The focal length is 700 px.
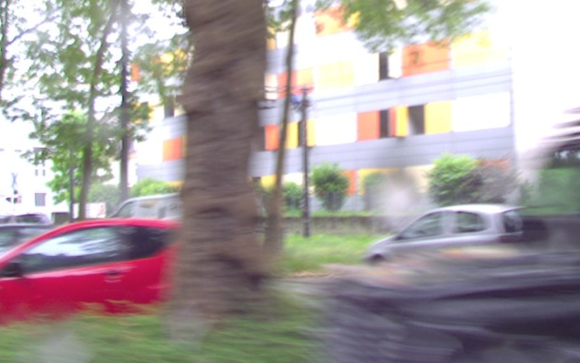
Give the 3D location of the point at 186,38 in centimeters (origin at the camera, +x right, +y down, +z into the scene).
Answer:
(-82, -110, 575)

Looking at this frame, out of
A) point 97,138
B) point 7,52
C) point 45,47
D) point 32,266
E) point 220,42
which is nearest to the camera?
point 220,42

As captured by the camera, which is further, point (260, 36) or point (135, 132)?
point (135, 132)

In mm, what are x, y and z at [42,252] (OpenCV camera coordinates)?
(-2658, 745, 7815)

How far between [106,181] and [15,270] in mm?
38938

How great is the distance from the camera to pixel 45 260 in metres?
7.73

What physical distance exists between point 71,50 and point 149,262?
22191mm

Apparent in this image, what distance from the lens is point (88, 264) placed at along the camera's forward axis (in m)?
7.84

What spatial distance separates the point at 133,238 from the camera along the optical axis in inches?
316

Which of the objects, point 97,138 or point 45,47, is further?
point 45,47

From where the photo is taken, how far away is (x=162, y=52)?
2813cm

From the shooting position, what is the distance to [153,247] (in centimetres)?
809

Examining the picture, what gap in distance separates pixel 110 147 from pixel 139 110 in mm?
1798

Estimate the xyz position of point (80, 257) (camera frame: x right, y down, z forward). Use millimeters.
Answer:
(-2264, 801, 7833)

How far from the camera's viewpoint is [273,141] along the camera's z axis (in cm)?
3944

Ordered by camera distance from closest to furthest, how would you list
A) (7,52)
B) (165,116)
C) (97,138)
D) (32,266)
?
1. (32,266)
2. (97,138)
3. (7,52)
4. (165,116)

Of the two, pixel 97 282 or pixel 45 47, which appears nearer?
pixel 97 282

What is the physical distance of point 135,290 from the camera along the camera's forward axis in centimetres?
794

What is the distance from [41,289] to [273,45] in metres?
3.77

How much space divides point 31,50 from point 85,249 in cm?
2695

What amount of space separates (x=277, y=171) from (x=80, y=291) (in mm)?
31876

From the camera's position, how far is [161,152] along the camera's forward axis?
47.8 m

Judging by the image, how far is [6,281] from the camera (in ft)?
24.9
